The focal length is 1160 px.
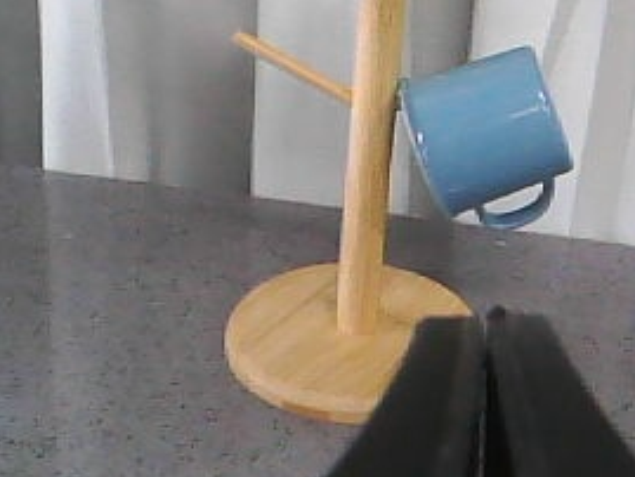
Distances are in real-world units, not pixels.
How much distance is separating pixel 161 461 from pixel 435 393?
0.454 meters

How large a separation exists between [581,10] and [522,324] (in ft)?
1.871

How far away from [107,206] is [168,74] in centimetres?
9.2

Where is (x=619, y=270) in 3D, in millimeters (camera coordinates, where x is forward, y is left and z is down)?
(688, -181, 20)

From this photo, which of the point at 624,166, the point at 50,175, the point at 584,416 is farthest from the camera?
the point at 50,175

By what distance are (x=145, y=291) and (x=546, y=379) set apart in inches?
22.36

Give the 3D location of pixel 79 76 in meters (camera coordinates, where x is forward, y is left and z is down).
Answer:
(0.746, 0.147, -0.101)

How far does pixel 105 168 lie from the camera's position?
773mm

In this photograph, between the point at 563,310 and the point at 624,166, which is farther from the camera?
the point at 624,166

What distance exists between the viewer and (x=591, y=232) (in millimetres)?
724

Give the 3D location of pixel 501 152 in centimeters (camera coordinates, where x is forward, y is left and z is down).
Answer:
(52.8, -8.4, -3.9)

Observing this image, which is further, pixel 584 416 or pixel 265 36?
pixel 265 36

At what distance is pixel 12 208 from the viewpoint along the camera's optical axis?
0.729m

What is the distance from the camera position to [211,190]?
0.761 metres

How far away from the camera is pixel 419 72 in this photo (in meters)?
0.712

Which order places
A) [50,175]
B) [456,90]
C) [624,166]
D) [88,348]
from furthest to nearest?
[50,175]
[624,166]
[88,348]
[456,90]

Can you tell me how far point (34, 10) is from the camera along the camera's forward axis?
75.7cm

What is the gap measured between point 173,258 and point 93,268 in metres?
0.043

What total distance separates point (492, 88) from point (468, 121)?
0.020m

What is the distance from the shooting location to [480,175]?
0.534 meters

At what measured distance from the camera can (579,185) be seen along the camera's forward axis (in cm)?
70.8

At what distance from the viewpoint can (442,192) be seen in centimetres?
53.7

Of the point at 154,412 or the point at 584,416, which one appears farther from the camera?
the point at 154,412
